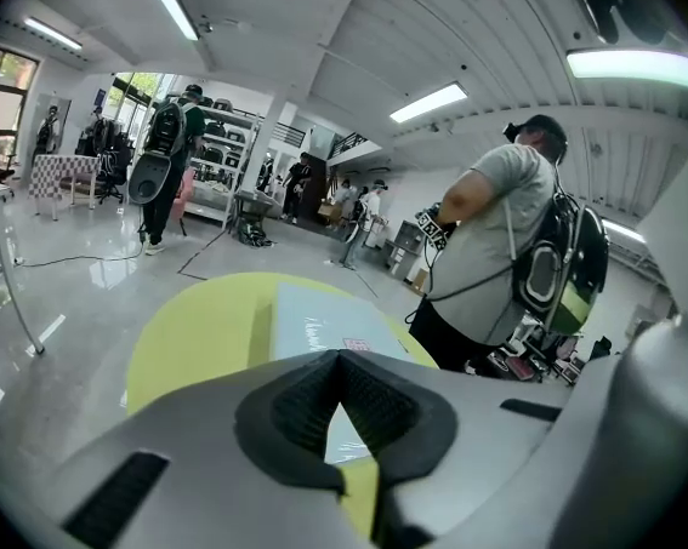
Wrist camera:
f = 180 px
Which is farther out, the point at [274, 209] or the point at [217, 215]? point at [274, 209]
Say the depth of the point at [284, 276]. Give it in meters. 0.53
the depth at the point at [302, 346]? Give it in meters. 0.24
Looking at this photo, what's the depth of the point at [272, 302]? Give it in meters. 0.39
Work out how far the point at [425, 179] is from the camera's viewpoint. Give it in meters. 3.80
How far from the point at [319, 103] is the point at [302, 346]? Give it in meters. 4.03
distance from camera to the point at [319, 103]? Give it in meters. 2.56
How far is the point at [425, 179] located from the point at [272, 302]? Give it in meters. 4.60
